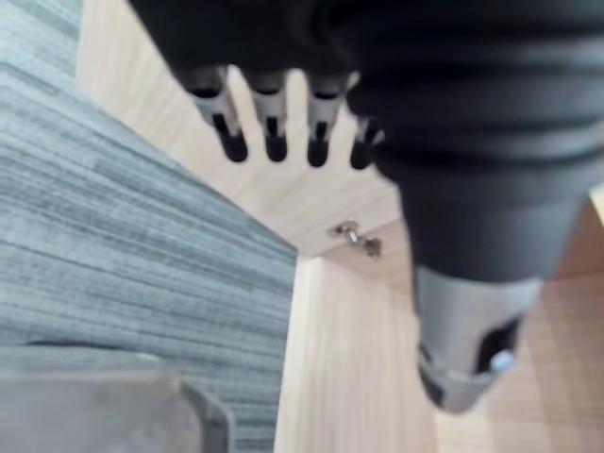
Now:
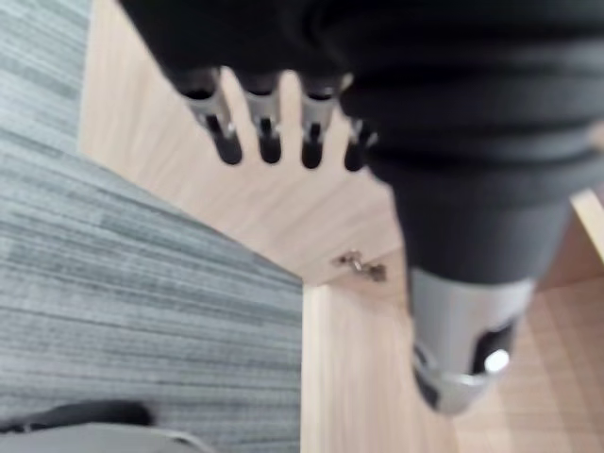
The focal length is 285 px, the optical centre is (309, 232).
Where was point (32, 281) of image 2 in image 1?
[18, 214]
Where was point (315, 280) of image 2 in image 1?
[310, 252]
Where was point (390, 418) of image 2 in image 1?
[371, 394]
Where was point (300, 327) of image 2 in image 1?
[290, 298]
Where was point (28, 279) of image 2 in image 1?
[14, 212]
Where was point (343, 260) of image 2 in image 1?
[339, 230]
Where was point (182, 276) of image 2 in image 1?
[173, 231]
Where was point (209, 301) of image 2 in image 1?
[199, 259]
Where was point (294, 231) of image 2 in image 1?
[292, 194]
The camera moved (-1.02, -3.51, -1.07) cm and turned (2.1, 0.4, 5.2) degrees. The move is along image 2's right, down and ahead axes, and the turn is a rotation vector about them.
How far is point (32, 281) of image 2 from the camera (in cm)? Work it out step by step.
Same point in image 1: (18, 214)
Lens distortion: small
Corrected for the turn = (18, 214) rotated by (-2.1, -0.4, -5.2) degrees = (14, 251)
Shift in y = 251 - 281 = -30 px
Pixels from centre = 251 - 232 = 19 px
Depth = (focal length × move down - pixels from centre × move ahead) / shift = (285 × (-3.51) - 19 × (-1.07)) / (-30) = (-1000.35 - (-20.33)) / (-30) = -980.02 / (-30) = 32.7 cm
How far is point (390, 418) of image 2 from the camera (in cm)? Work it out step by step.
Same point in image 1: (371, 394)
Lens distortion: small
Corrected for the turn = (371, 394) rotated by (-2.1, -0.4, -5.2) degrees = (385, 401)
Shift in y = 401 - 418 = -17 px
Pixels from centre = 401 - 232 = 169 px
Depth = (focal length × move down - pixels from centre × move ahead) / shift = (285 × (-3.51) - 169 × (-1.07)) / (-17) = (-1000.35 - (-180.83)) / (-17) = -819.52 / (-17) = 48.2 cm
